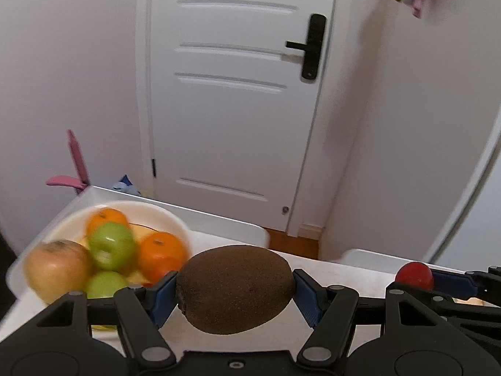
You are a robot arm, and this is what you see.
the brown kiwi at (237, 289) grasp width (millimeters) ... 58
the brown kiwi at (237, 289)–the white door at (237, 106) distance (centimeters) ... 112.9
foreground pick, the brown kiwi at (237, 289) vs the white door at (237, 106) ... brown kiwi
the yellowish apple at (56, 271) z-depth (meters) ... 0.207
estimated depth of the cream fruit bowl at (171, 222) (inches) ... 13.7
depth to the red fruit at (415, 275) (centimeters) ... 15.5
